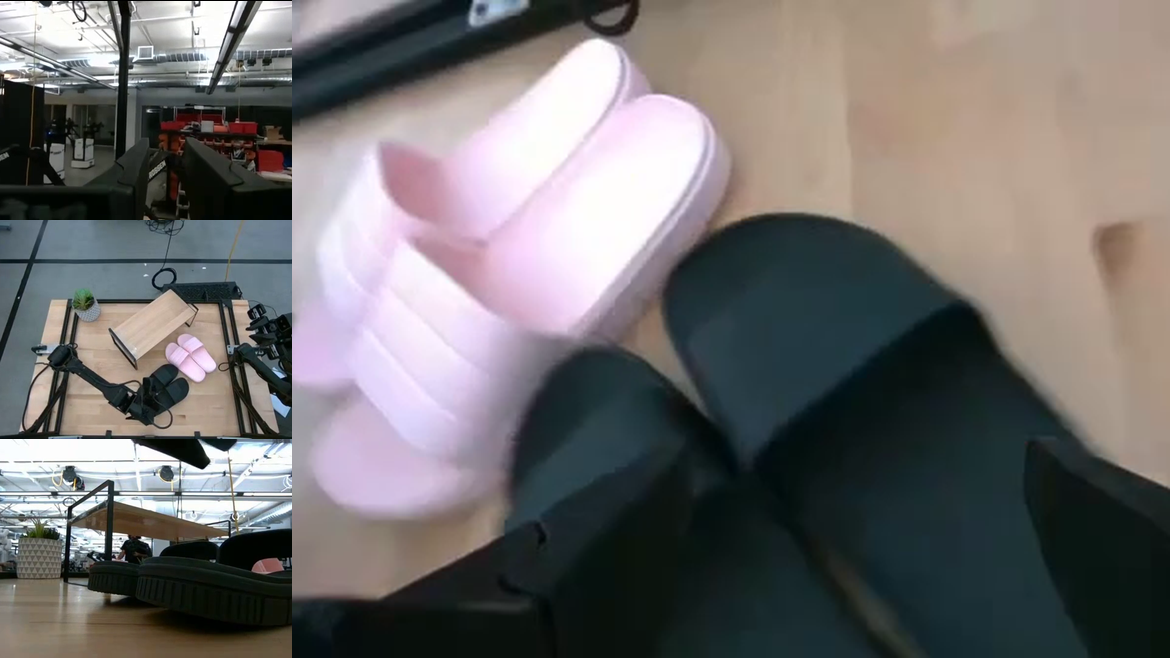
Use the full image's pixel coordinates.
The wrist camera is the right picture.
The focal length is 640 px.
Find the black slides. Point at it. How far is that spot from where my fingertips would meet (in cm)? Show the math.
Where the fingertips would meet: pixel (867, 472), depth: about 11.0 cm
Black slides: pixel (844, 375), depth: about 19.2 cm
Forward = object depth - fingertip depth = 19.2 - 11.0 = 8.2 cm
Right of the fingertips: about 0.1 cm
Down from the fingertips: about -1.5 cm
Straight-line distance = sqrt(forward^2 + right^2 + down^2) = sqrt(8.2^2 + 0.1^2 + (-1.5)^2) = 8.3 cm
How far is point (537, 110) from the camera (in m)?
0.353
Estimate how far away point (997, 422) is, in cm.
21.6
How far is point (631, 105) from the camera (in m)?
0.326
